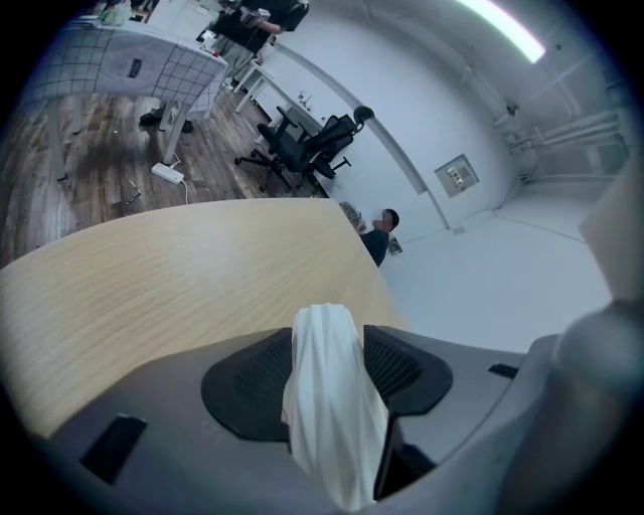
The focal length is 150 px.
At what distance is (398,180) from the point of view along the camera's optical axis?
2005 mm

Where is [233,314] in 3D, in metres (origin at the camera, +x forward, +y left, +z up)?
(0.098, 0.066, -0.045)

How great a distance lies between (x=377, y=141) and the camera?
1.923 meters

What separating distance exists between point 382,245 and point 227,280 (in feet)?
4.672

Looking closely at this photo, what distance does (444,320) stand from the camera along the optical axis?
861 millimetres

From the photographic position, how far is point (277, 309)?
5.08 inches

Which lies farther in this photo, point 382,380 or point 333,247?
point 333,247

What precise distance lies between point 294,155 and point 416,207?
179.8cm

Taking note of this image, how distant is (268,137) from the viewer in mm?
1078

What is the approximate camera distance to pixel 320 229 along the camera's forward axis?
0.869 feet

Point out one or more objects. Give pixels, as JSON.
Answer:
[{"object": "vase", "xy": [327, 402]}]

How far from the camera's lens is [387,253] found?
239.9 cm

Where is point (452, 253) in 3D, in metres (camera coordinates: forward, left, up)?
(1.486, -1.501, -0.010)

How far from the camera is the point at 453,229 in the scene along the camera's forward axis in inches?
71.37

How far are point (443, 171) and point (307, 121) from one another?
2.050 metres

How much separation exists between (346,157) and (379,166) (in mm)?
548

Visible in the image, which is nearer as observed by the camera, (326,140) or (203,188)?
(203,188)

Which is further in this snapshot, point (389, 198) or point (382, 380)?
point (389, 198)
